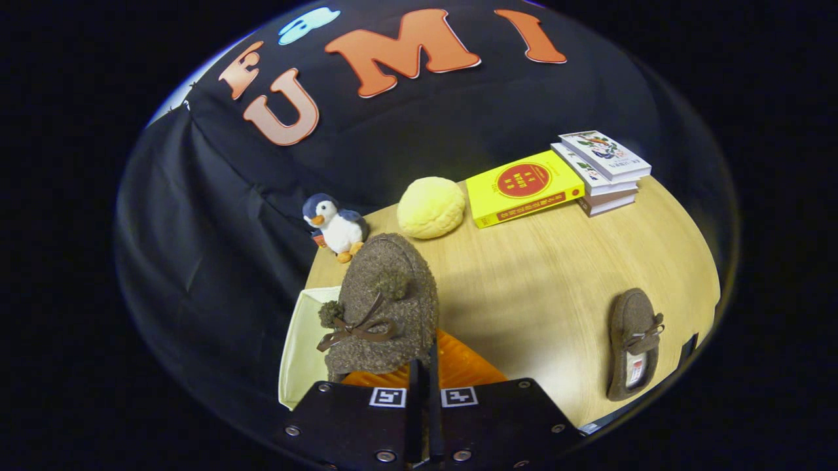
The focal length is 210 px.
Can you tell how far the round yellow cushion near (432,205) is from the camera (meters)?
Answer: 0.463
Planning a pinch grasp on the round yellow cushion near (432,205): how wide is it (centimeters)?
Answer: 15.2
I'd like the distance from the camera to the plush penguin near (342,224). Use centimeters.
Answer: 56.8
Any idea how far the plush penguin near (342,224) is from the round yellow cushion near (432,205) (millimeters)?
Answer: 272
